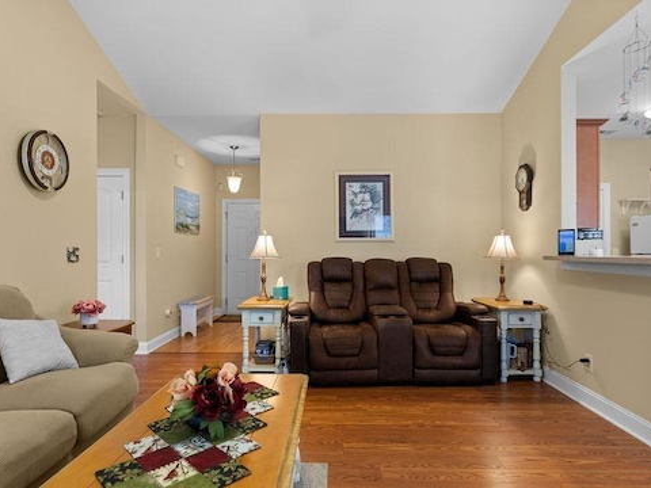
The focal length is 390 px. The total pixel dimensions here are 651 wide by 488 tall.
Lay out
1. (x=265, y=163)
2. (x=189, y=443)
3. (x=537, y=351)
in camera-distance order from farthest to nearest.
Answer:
(x=265, y=163), (x=537, y=351), (x=189, y=443)

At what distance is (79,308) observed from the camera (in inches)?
112

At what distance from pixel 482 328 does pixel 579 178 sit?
166cm

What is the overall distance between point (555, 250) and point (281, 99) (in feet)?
9.80

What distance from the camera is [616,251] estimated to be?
16.7 feet

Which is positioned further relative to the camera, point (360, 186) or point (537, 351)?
point (360, 186)

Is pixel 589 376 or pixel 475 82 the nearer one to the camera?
pixel 589 376

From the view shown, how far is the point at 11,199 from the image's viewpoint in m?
2.57

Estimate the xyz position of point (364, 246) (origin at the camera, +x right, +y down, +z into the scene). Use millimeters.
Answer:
(427, 22, 4321)

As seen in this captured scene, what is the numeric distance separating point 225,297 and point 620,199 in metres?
5.92

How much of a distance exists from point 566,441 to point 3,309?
3.45 meters

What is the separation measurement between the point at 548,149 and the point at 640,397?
2017 millimetres

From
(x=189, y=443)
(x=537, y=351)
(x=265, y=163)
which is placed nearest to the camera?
(x=189, y=443)

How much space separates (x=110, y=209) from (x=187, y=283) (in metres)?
1.51

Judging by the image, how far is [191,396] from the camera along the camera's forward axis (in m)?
1.45

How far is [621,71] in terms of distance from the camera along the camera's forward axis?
342 cm

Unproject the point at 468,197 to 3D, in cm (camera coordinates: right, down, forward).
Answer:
(158, -52, 433)

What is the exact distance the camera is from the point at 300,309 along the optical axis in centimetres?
360

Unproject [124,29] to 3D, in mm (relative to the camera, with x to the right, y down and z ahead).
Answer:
(-1735, -1851, 3333)

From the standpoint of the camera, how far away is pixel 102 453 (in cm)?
135

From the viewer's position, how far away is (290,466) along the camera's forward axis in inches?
52.3

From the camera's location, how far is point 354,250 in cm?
432

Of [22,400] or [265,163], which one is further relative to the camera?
[265,163]
